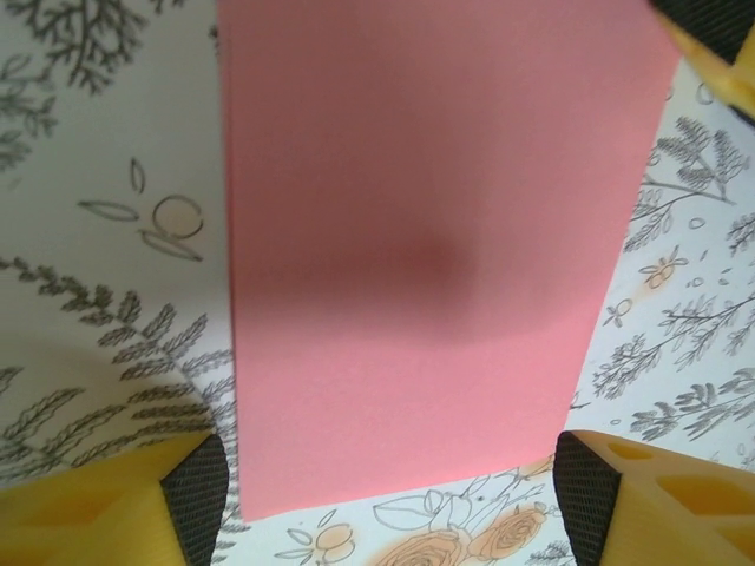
- Along the approach axis only, how far from the fingertips to the pink paper sheet @ column 437, row 156?
- 2.0 centimeters.
- how much to nudge the hand left or right for the pink paper sheet @ column 437, row 156
- 0.9 centimeters right.
